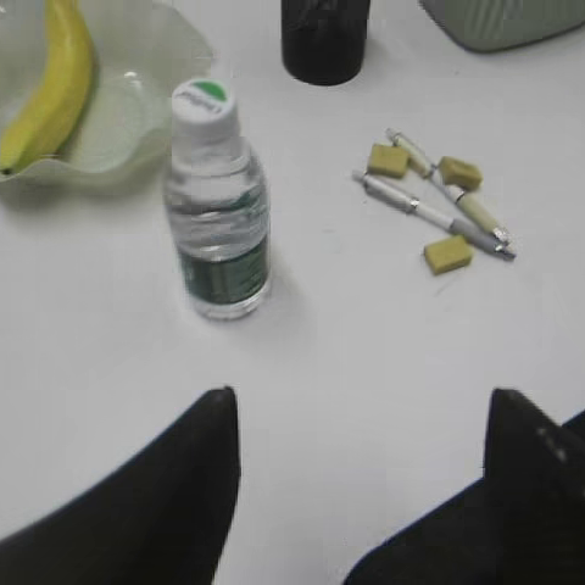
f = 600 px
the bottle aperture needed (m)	0.056
